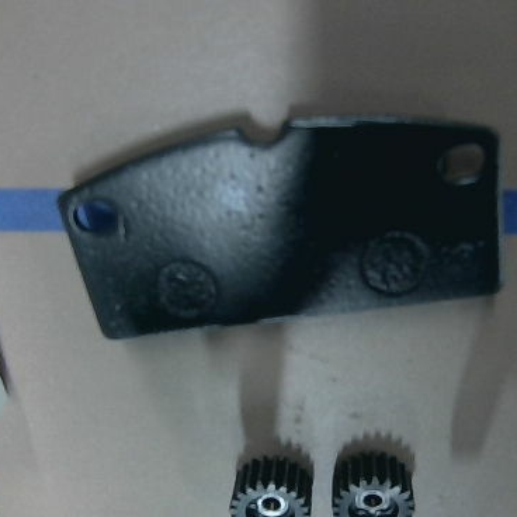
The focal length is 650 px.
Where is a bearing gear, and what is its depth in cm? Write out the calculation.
Location: (271, 492)
Edges: (233, 497), (310, 501)
Span in the image = sqrt((310 - 233)**2 + (501 - 497)**2) = 77 px
Physical span ~ 2.0 cm
Depth = focal length * physical span / span in the image = 650 * 2.0 / 77 = 16.9 cm
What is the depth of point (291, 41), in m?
0.125
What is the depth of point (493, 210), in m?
0.129
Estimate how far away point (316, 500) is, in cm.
18.2
